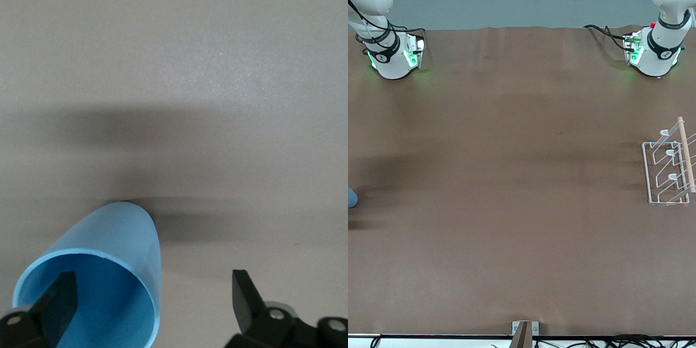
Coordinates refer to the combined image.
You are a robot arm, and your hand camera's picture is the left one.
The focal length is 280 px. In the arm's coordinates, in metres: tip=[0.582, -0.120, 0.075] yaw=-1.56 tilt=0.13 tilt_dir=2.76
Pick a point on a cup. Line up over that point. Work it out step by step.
Cup: pixel (110, 247)
Going straight down, the gripper lands at: (154, 277)
Error right in the picture ≈ -0.022 m
Error up in the picture ≈ 0.025 m
Picture right, in the arm's axes = (cos(yaw), sin(yaw)) = (cos(-1.56), sin(-1.56)) = (0.011, -1.000)
Picture up, in the arm's axes = (-sin(yaw), cos(yaw)) = (1.000, 0.011)
Move = error right × picture right + error up × picture up = -0.022 × (0.011, -1.000) + 0.025 × (1.000, 0.011) = (0.025, 0.022) m
Goal = tip + move = (0.582, -0.120) + (0.025, 0.022) = (0.607, -0.098) m
Length of the move = √(0.025² + 0.022²) = 0.033 m
Already lined up (within 0.02 m)? 0.033 ≥ 0.02, so no
